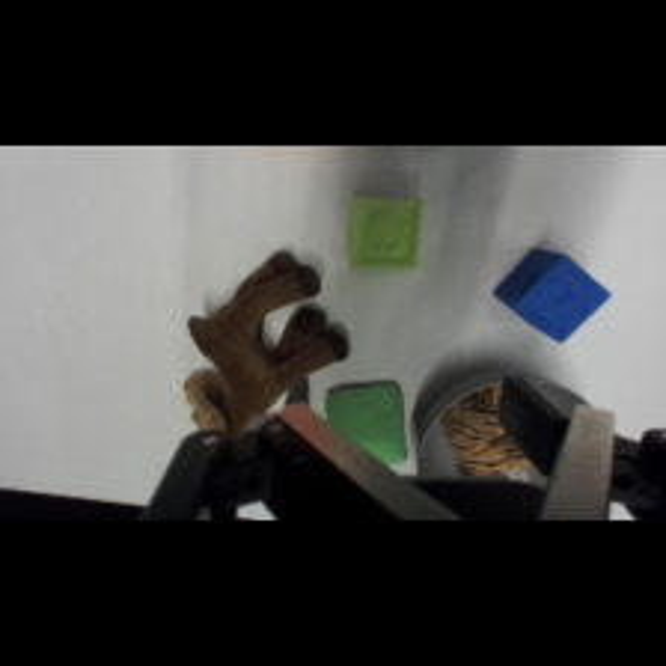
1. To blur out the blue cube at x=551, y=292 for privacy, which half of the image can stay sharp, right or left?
Left
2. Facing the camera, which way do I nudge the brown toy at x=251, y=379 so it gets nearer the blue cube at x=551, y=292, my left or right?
Left
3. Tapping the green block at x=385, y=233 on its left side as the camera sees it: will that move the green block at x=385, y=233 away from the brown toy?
Yes
